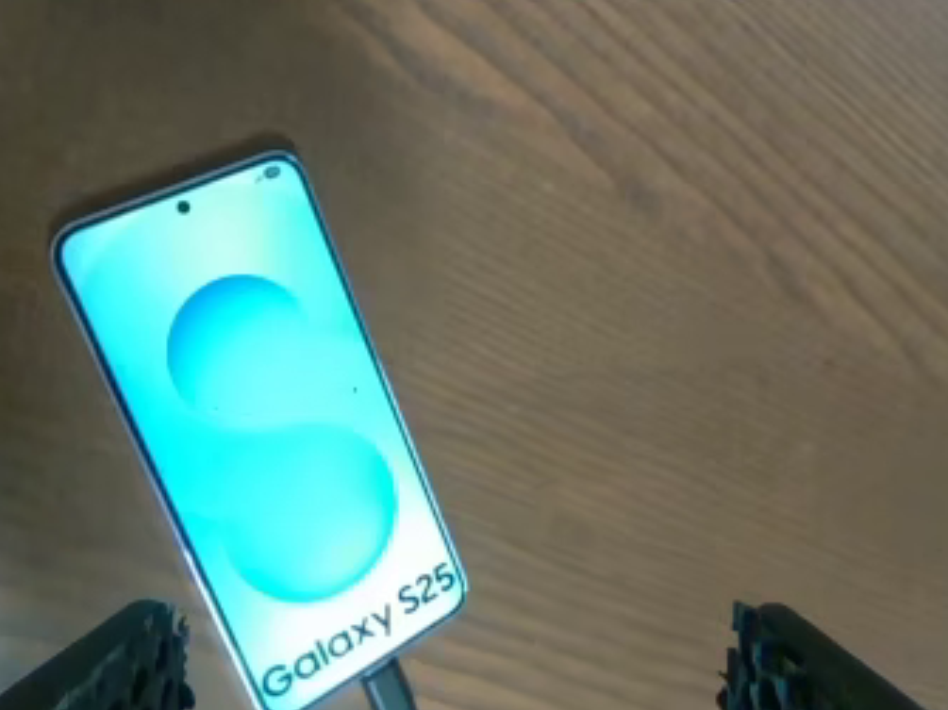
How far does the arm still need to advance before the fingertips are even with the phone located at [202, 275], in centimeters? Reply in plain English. The forward offset of the phone located at [202, 275] from the gripper's fingertips along the gripper's pointing direction is 15 cm.
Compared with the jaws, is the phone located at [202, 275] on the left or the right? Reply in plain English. The phone located at [202, 275] is positioned to the gripper's left.
